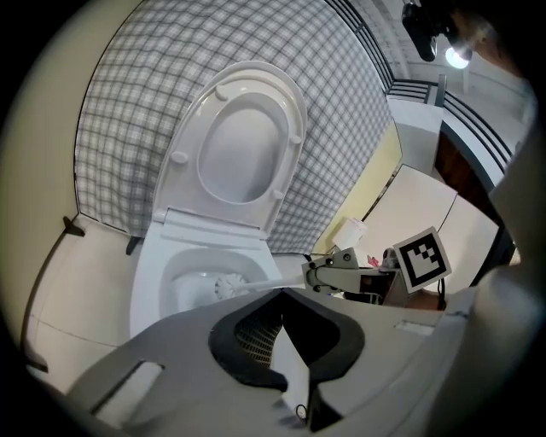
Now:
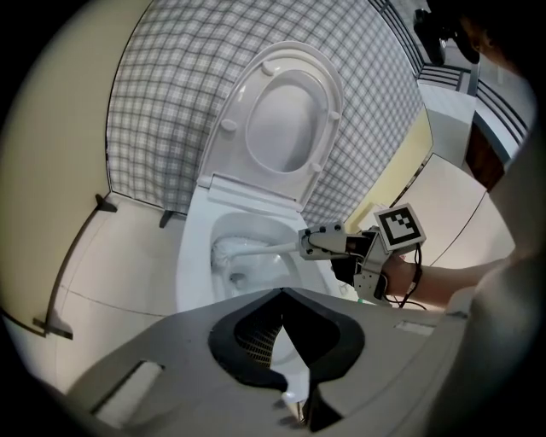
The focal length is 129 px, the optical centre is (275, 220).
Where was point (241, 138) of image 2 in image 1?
[193, 170]
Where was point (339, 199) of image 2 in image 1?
[311, 217]
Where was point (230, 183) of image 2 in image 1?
[186, 217]
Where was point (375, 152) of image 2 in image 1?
[345, 169]
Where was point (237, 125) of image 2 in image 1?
[188, 157]
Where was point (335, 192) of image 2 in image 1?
[307, 211]
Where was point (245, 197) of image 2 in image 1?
[202, 231]
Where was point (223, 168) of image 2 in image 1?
[177, 201]
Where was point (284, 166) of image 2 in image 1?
[244, 195]
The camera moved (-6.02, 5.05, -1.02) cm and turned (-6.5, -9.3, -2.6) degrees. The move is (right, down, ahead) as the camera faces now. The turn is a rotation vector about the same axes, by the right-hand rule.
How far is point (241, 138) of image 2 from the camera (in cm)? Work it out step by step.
Same point in image 1: (193, 170)
Lens distortion: too large to triangulate
Depth ≈ 30.0 cm
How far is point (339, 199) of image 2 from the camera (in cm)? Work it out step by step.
Same point in image 1: (311, 217)
Lens distortion: small
Without the rotation = (311, 217) rotated by (6.5, 9.3, 2.6) degrees = (336, 204)
Disparity in y = 204 - 199 = 5 px, too small to triangulate
Depth ≈ 99.9 cm
